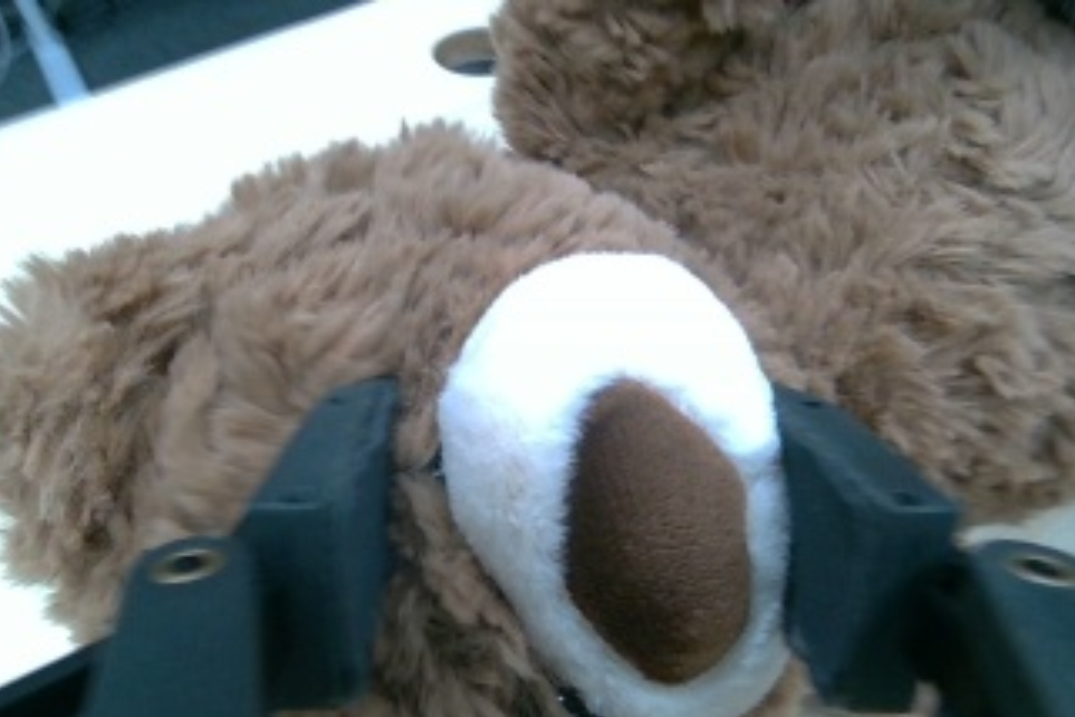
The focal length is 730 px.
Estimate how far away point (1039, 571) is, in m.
0.068
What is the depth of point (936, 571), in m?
0.073
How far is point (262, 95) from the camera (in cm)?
34.0
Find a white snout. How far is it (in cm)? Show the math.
Pixel: (617, 487)
Endpoints: (456, 521), (782, 482)
Span in the image = sqrt((782 - 456)^2 + (521 - 482)^2) = 328 px
Actual span: about 4.0 cm
Distance = focal length * actual span / span in the image = 730 * 4.0 / 328 = 8.9 cm
